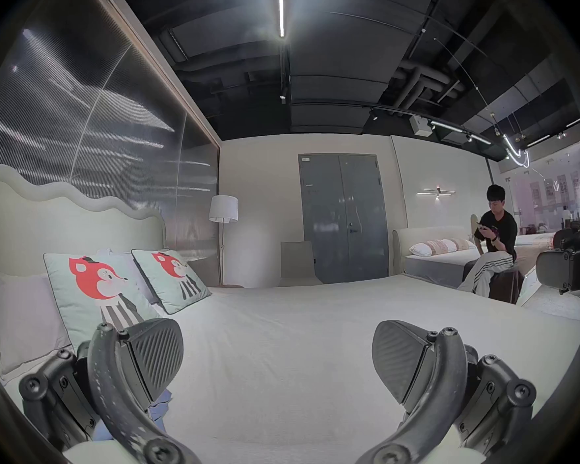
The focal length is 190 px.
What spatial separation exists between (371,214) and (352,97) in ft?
6.152

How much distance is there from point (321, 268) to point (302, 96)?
2.573 m

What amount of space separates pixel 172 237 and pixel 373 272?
295.3cm

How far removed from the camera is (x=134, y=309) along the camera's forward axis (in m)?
0.462

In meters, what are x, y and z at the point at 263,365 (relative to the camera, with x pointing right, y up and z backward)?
(-0.065, -0.343, -0.398)

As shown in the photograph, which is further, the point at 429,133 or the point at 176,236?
the point at 429,133

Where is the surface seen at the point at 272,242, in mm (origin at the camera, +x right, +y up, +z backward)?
(-270, -169, -2892)

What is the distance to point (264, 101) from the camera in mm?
3093

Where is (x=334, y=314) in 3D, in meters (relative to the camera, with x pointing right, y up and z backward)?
(0.192, -0.350, -0.734)

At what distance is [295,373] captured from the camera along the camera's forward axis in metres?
0.363

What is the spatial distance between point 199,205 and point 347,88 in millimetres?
2548

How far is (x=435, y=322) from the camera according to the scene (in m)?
0.483

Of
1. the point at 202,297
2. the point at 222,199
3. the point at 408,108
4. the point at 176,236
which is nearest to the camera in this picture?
the point at 202,297

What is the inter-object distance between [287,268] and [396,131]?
3.503 m

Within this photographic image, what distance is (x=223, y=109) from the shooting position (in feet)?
10.178

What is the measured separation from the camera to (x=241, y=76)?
8.204 ft

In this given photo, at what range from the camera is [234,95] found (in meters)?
2.913

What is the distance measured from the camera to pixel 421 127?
9.530 ft

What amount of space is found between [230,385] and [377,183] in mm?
3405

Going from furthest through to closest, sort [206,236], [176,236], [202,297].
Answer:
1. [206,236]
2. [176,236]
3. [202,297]

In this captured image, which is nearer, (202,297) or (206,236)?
(202,297)

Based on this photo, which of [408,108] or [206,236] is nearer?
[206,236]

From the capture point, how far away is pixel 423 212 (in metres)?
2.950
